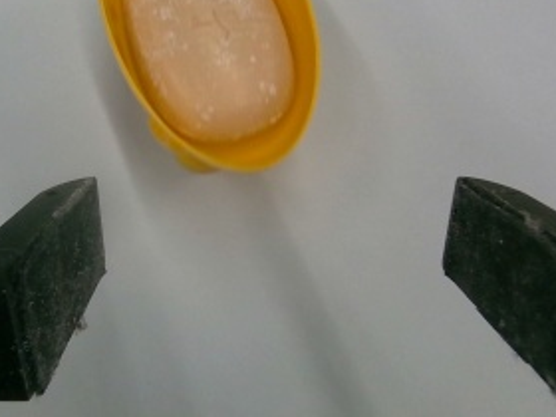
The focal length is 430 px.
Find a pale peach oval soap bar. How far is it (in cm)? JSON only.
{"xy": [207, 34], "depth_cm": 14.9}
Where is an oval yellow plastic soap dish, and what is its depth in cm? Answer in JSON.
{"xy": [247, 153], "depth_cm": 15.2}
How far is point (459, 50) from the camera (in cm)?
21.2
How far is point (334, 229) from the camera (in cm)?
18.2
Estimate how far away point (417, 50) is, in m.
0.211
